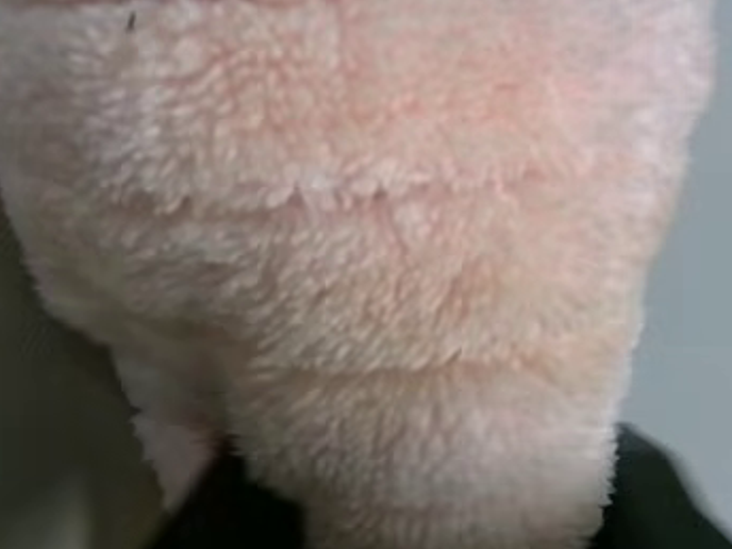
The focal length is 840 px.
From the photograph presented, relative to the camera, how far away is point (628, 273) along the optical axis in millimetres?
66

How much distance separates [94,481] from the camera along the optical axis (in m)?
0.092

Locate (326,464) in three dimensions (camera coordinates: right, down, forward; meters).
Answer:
(-0.003, 0.014, 0.061)

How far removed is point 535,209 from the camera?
2.43 inches

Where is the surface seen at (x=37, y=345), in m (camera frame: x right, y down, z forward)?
(-0.033, 0.007, 0.083)

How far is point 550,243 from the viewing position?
0.204 feet

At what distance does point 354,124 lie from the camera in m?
0.057

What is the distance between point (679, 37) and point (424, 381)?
3.4cm

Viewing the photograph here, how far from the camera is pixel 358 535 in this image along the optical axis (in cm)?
6.3

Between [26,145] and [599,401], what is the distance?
47mm

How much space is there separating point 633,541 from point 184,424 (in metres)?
0.040

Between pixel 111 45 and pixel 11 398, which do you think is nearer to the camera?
pixel 111 45

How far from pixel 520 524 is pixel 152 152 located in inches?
1.49

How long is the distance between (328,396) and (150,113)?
0.023m

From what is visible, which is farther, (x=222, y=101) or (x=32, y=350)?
(x=32, y=350)

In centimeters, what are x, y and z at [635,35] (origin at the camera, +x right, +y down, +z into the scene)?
(2.0, -1.8, 6.6)

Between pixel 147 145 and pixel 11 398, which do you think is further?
pixel 11 398

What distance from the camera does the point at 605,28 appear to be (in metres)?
0.064

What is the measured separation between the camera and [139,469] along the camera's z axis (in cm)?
9.6

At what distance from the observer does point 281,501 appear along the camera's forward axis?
0.213 feet
